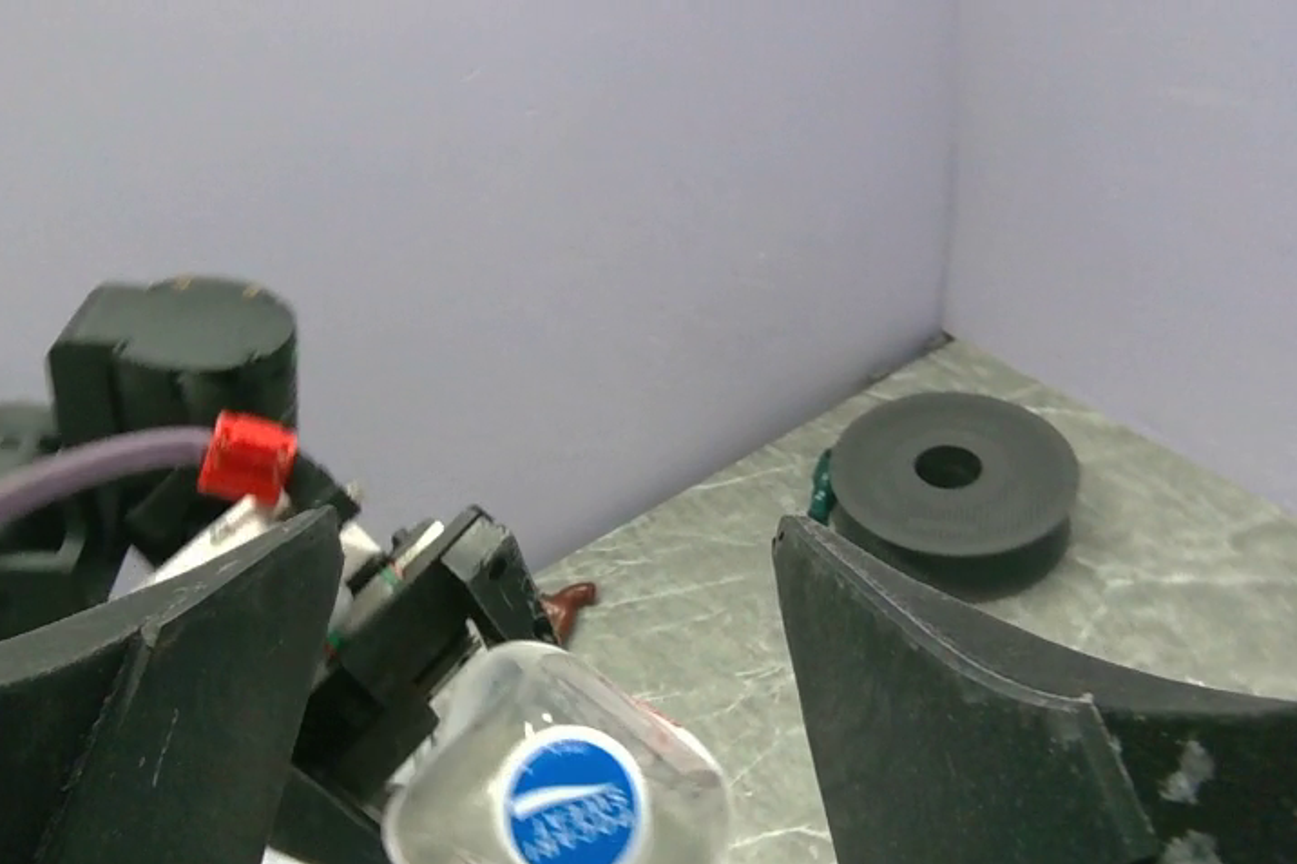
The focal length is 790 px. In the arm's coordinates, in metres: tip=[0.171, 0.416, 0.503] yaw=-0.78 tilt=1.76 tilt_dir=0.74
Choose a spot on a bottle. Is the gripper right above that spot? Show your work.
Bottle: at (560, 783)
Where the gripper would land: (655, 759)
Gap right in the image ≈ -0.011 m
Gap up in the image ≈ -0.027 m
Image right, in the arm's axes = (cos(yaw), sin(yaw)) = (cos(-0.78), sin(-0.78)) = (0.711, -0.703)
Image up, in the arm's axes = (-sin(yaw), cos(yaw)) = (0.703, 0.711)
Move = gap right · image right + gap up · image up = -0.011 · (0.711, -0.703) + (-0.027) · (0.703, 0.711) = (-0.027, -0.011) m
New position = tip + move = (0.171, 0.416) + (-0.027, -0.011) = (0.144, 0.405) m
Distance to move = √((-0.027)² + (-0.011)²) = 0.029 m
Lined up (within 0.02 m)? 0.029 ≥ 0.02, so no
